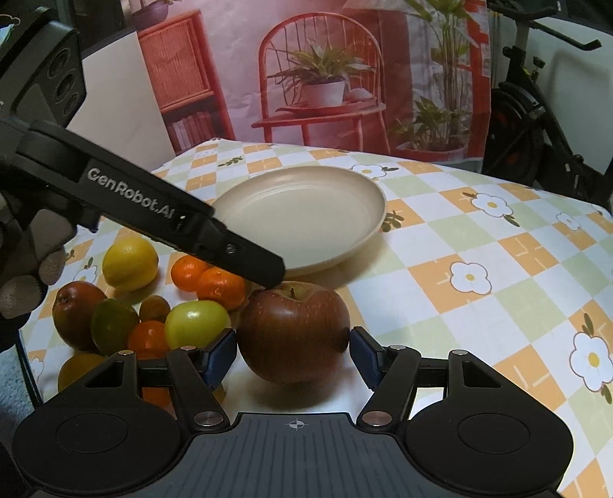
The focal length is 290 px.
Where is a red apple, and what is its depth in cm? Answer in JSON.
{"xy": [294, 337], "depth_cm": 12.4}
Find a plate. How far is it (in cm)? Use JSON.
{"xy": [307, 199], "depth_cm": 32.8}
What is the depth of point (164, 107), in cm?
72.7
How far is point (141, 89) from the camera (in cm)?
89.2
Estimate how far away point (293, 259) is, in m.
0.259
